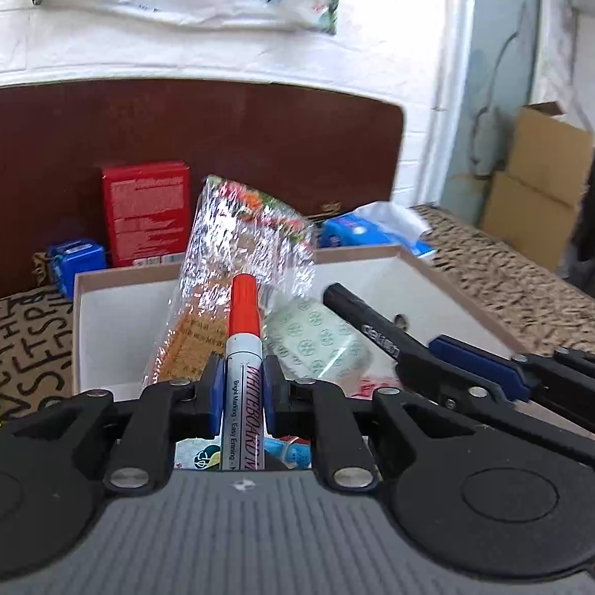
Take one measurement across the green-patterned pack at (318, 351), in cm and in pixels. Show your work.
True size ≈ 8.7 cm
Edge pixels: (270, 313), (358, 383)
Apparent size = √((358 - 270)² + (383 - 313)²) = 112 px
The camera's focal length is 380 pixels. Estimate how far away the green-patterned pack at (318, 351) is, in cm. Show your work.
Distance from the camera = focal length · true size / apparent size = 380 · 8.7 / 112 = 29.5 cm
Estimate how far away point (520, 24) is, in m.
0.882
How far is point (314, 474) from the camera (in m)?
0.061
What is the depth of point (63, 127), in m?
0.367
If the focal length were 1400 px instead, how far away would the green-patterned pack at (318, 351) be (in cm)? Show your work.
Distance from the camera = focal length · true size / apparent size = 1400 · 8.7 / 112 = 108.7 cm
